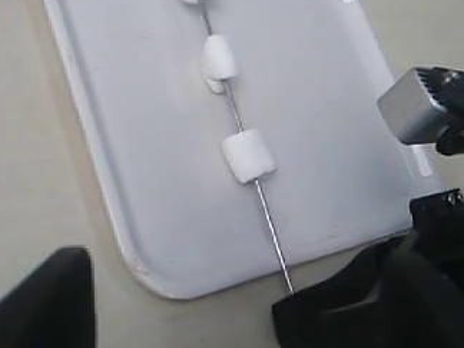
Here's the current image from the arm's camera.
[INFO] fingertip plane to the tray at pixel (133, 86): 9.3 inches
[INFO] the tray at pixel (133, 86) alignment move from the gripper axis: 2.0 inches to the left, 1.7 inches down
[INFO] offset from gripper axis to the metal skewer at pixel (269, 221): 0.7 inches to the right, 4.5 inches down
